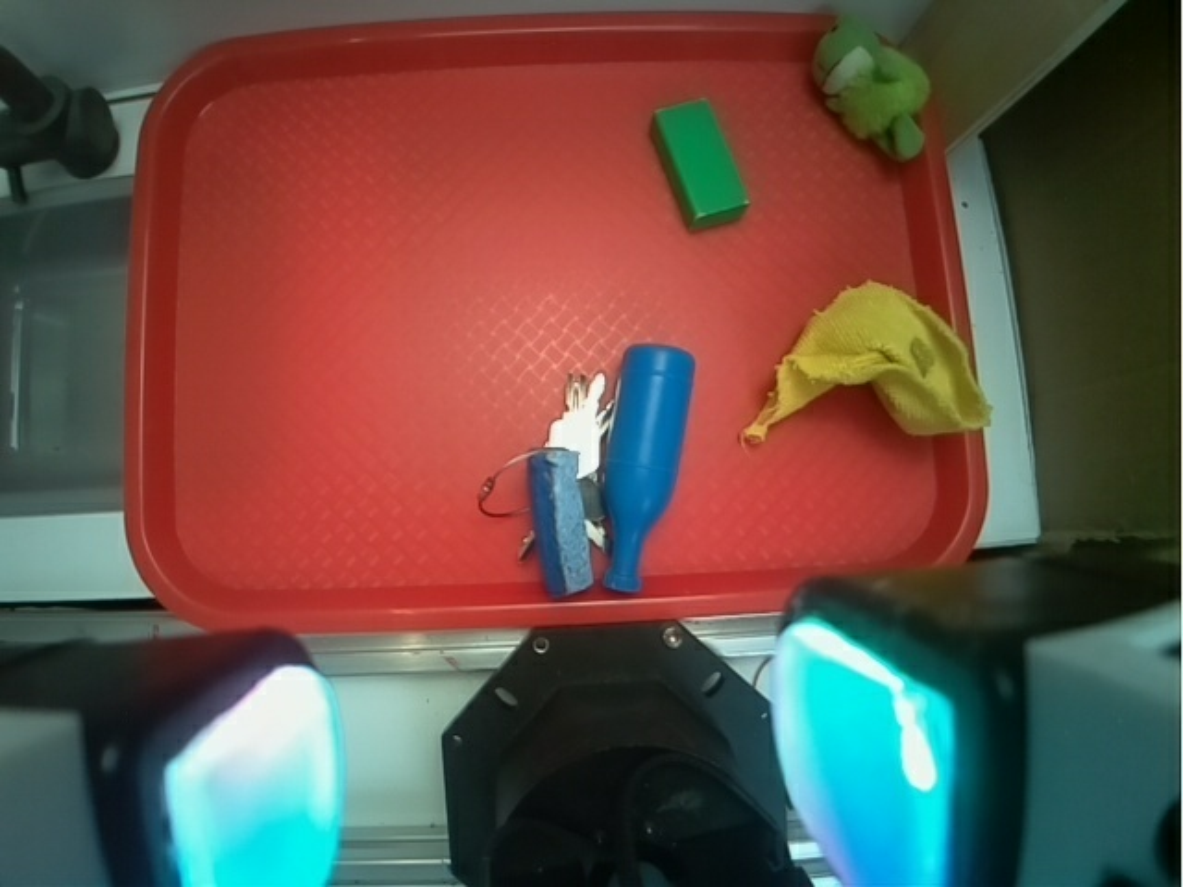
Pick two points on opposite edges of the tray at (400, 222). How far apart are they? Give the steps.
Physical span ~ 42.6 cm
Opposite edges: (130, 339), (963, 302)
Apparent span = sqrt((963 - 130)**2 + (339 - 302)**2) = 834 px
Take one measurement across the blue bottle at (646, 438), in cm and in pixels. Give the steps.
Physical span ~ 11.6 cm
Opposite edges: (621, 589), (662, 347)
Apparent span = sqrt((662 - 621)**2 + (589 - 347)**2) = 245 px
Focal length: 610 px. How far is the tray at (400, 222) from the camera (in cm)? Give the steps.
Depth = focal length * physical span / apparent span = 610 * 42.6 / 834 = 31.2 cm
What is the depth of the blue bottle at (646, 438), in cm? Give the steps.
Depth = focal length * physical span / apparent span = 610 * 11.6 / 245 = 28.9 cm
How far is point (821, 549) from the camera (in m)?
0.31
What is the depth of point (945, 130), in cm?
31.4
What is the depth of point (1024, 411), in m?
0.33
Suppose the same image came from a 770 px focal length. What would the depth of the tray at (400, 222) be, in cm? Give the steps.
Depth = focal length * physical span / apparent span = 770 * 42.6 / 834 = 39.3 cm
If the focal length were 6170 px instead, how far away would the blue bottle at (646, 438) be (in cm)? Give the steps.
Depth = focal length * physical span / apparent span = 6170 * 11.6 / 245 = 292.1 cm
